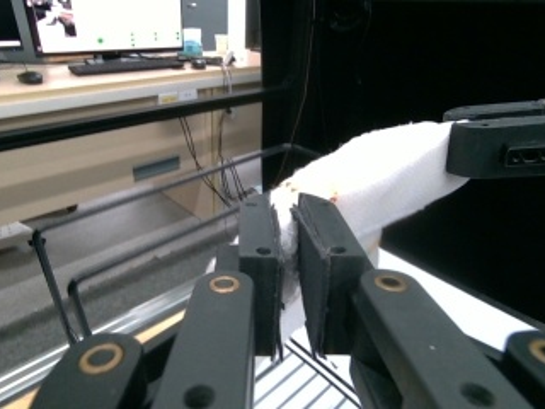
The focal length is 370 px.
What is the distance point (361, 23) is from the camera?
4.309 ft

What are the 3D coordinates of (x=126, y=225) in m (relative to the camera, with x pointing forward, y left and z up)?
(1.761, 0.714, -0.104)

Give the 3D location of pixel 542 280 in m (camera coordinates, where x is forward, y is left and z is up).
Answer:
(1.115, -0.774, -0.219)

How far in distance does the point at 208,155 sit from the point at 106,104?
1.698 ft

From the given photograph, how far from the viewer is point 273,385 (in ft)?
1.321

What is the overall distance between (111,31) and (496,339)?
1.593m

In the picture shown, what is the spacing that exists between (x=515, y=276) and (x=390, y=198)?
4.109 ft

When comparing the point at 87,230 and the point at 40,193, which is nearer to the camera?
the point at 40,193

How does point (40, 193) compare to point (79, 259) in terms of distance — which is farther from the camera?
point (79, 259)

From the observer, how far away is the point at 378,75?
135.5 centimetres

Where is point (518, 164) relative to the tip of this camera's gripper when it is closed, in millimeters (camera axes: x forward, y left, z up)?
(43, -98, 24)

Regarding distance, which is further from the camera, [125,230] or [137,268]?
[125,230]

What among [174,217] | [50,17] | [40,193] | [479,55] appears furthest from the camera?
[174,217]

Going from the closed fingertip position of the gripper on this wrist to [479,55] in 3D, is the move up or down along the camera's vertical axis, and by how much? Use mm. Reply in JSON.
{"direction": "up", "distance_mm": 432}

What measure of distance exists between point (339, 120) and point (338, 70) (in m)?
0.192

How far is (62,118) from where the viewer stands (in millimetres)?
1131

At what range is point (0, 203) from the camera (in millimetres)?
1127

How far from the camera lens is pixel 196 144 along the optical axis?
1.571 metres

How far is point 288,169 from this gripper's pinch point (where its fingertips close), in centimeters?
140.6

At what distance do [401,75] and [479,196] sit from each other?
474mm

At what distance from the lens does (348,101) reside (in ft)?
4.839

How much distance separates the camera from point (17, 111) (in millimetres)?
1022

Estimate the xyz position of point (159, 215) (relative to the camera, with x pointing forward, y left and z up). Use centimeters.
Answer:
(186.3, 58.4, -5.7)

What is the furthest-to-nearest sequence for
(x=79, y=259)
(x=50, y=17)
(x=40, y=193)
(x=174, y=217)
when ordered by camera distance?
(x=174, y=217) → (x=79, y=259) → (x=50, y=17) → (x=40, y=193)

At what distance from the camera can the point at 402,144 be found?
0.154 metres

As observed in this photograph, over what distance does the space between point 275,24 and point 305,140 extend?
17.42 inches

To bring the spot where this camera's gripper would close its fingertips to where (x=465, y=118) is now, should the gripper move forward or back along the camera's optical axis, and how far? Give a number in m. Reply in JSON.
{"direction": "forward", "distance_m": 0.058}
